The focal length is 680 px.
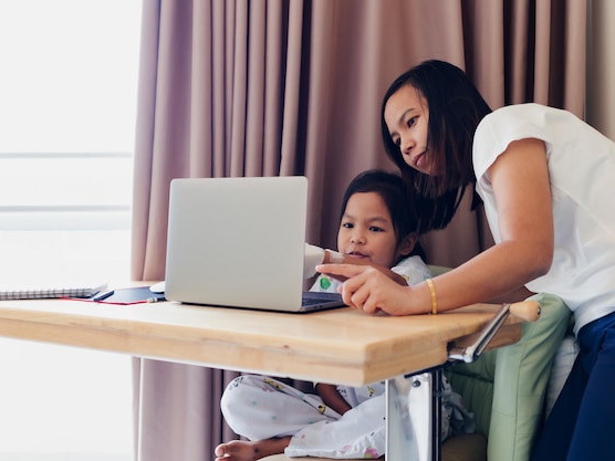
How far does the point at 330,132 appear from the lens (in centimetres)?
185

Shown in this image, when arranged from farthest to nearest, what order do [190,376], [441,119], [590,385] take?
[190,376]
[441,119]
[590,385]

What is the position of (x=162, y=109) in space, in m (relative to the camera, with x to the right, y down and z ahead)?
(-0.37, -0.31, 1.74)

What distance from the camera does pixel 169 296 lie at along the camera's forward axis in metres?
1.10

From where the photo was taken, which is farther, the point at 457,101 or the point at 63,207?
the point at 63,207

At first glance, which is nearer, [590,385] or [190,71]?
[590,385]

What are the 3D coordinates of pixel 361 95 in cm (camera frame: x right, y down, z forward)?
(14, -36, 181)

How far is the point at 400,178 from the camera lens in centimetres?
166

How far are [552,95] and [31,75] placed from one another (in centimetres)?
150

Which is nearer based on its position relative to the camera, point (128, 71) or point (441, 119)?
point (441, 119)

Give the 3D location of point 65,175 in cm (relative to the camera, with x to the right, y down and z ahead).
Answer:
(-73, -17, 205)

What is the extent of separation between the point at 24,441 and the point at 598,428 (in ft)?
5.51

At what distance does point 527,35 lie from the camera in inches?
69.6

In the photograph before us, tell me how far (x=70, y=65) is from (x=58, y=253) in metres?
0.56

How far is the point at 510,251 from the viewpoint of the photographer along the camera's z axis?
3.17 feet

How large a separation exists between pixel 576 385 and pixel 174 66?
1.25m

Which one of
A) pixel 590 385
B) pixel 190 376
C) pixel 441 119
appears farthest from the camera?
pixel 190 376

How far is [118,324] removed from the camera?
2.96 feet

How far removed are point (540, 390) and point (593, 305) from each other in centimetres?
17

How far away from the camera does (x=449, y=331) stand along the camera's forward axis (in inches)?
32.1

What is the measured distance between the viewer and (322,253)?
3.92 feet

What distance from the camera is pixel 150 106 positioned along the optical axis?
1759mm

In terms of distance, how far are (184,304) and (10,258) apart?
3.79 feet
